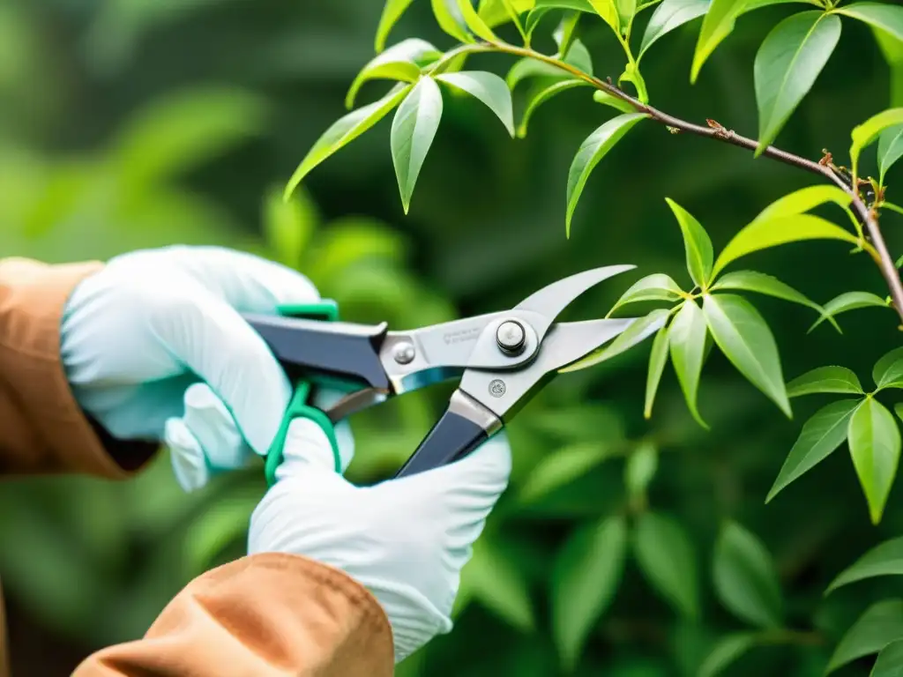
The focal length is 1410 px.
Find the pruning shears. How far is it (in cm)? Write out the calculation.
Location: (429, 360)
Edges: (294, 384), (635, 320)
Size in pixels = sqrt((635 - 294)^2 + (384 - 320)^2) = 347 px
Physical size: about 14.1 cm
Depth = focal length * physical size / size in pixels = 1410 * 14.1 / 347 = 57.3 cm
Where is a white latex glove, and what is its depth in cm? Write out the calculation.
Location: (182, 352)
Edges: (82, 282), (345, 434)
Size in pixels = sqrt((345 - 82)^2 + (434 - 282)^2) = 304 px
Physical size: about 13.7 cm
Depth = focal length * physical size / size in pixels = 1410 * 13.7 / 304 = 63.5 cm
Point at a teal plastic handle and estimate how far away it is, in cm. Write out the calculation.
Location: (303, 392)
Edges: (271, 485), (320, 301)
Size in pixels = sqrt((320 - 271)^2 + (485 - 301)^2) = 190 px
Physical size: about 8.2 cm
Depth = focal length * physical size / size in pixels = 1410 * 8.2 / 190 = 60.9 cm
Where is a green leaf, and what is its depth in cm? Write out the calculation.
Location: (585, 584)
Edges: (561, 661), (608, 518)
Size in pixels = sqrt((608 - 561)^2 + (661 - 518)^2) = 151 px
Physical size: about 7.4 cm
Depth = focal length * physical size / size in pixels = 1410 * 7.4 / 151 = 69.1 cm
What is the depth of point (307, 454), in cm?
59.0
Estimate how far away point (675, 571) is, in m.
0.685
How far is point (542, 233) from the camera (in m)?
0.877
